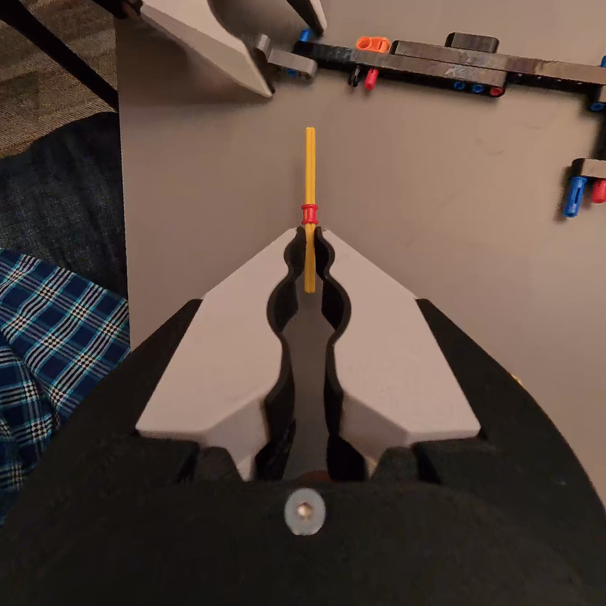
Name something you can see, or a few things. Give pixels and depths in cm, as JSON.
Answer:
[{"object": "red bush", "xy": [310, 213], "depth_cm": 14.7}]

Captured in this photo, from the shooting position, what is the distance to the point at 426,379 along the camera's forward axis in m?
0.075

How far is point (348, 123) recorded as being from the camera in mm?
167

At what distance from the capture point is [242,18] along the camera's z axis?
183 mm

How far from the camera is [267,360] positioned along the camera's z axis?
0.079 m

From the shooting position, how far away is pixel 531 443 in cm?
6.4

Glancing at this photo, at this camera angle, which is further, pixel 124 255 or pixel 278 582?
pixel 124 255

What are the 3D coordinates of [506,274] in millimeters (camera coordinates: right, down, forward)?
(86, -13, 148)

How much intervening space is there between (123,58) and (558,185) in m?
0.242

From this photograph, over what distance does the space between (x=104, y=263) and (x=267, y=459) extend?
14.9cm

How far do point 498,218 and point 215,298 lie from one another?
0.126 metres

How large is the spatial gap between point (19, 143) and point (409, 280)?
145.1 centimetres

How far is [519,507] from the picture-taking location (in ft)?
0.186

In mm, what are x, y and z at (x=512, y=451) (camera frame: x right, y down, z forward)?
(36, 25, 63)

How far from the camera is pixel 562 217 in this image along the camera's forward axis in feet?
0.473

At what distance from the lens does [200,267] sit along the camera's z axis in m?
0.179

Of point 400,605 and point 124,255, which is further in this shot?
point 124,255

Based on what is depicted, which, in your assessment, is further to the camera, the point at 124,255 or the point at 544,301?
the point at 124,255
